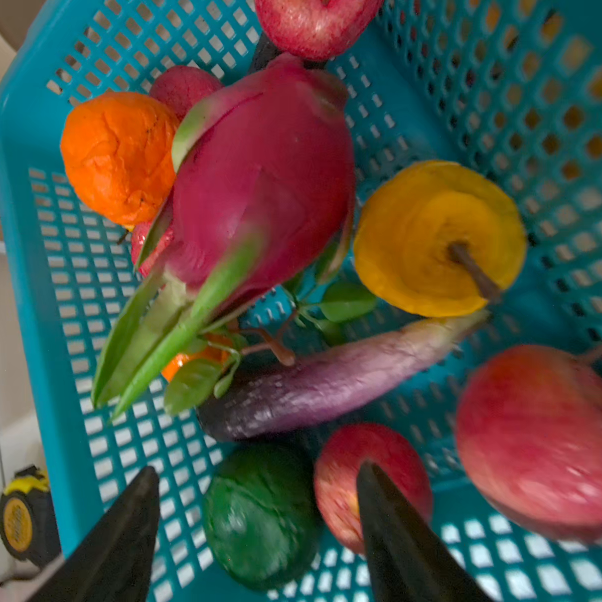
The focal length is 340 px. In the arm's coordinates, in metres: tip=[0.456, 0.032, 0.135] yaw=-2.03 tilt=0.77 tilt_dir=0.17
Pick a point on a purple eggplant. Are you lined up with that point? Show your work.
Purple eggplant: at (328, 380)
Where the gripper would land if lowered vertically: (344, 416)
Gap right in the picture ≈ -0.005 m
Gap up in the picture ≈ 0.017 m
Picture right, in the arm's axes = (cos(yaw), sin(yaw)) = (cos(-2.03), sin(-2.03)) = (-0.443, -0.896)
Picture up, in the arm's axes = (-sin(yaw), cos(yaw)) = (0.896, -0.443)
Move = gap right · picture right + gap up · picture up = -0.005 · (-0.443, -0.896) + 0.017 · (0.896, -0.443) = (0.017, -0.003) m
Goal = tip + move = (0.456, 0.032) + (0.017, -0.003) = (0.473, 0.029) m
Distance to move = √(0.017² + (-0.003)²) = 0.017 m
Lined up (within 0.02 m)? 0.017 < 0.02, so yes
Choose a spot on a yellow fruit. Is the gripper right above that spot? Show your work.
Yellow fruit: at (439, 239)
Where the gripper would land if lowered vertically: (344, 416)
Gap right in the picture ≈ 0.049 m
Gap up in the picture ≈ 0.069 m
Picture right, in the arm's axes = (cos(yaw), sin(yaw)) = (cos(-2.03), sin(-2.03)) = (-0.443, -0.896)
Picture up, in the arm's axes = (-sin(yaw), cos(yaw)) = (0.896, -0.443)
Move = gap right · picture right + gap up · picture up = 0.049 · (-0.443, -0.896) + 0.069 · (0.896, -0.443) = (0.040, -0.074) m
Goal = tip + move = (0.456, 0.032) + (0.040, -0.074) = (0.496, -0.042) m
Distance to move = √(0.040² + (-0.074)²) = 0.084 m
Lined up (within 0.02 m)? 0.084 ≥ 0.02, so no
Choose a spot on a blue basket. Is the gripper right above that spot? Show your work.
Blue basket: at (27, 262)
Where the gripper would land if lowered vertically: (344, 416)
Gap right in the picture ≈ -0.167 m
Gap up in the picture ≈ 0.080 m
Picture right, in the arm's axes = (cos(yaw), sin(yaw)) = (cos(-2.03), sin(-2.03)) = (-0.443, -0.896)
Picture up, in the arm's axes = (-sin(yaw), cos(yaw)) = (0.896, -0.443)
Move = gap right · picture right + gap up · picture up = -0.167 · (-0.443, -0.896) + 0.080 · (0.896, -0.443) = (0.146, 0.114) m
Goal = tip + move = (0.456, 0.032) + (0.146, 0.114) = (0.602, 0.146) m
Distance to move = √(0.146² + 0.114²) = 0.185 m
Lined up (within 0.02 m)? 0.185 ≥ 0.02, so no
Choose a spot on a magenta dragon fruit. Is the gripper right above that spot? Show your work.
Magenta dragon fruit: at (261, 176)
Where the gripper would land if lowered vertically: (344, 416)
Gap right in the picture ≈ -0.013 m
Gap up in the picture ≈ 0.099 m
Picture right, in the arm's axes = (cos(yaw), sin(yaw)) = (cos(-2.03), sin(-2.03)) = (-0.443, -0.896)
Picture up, in the arm's axes = (-sin(yaw), cos(yaw)) = (0.896, -0.443)
Move = gap right · picture right + gap up · picture up = -0.013 · (-0.443, -0.896) + 0.099 · (0.896, -0.443) = (0.094, -0.032) m
Goal = tip + move = (0.456, 0.032) + (0.094, -0.032) = (0.550, 0.000) m
Distance to move = √(0.094² + (-0.032)²) = 0.099 m
Lined up (within 0.02 m)? 0.099 ≥ 0.02, so no
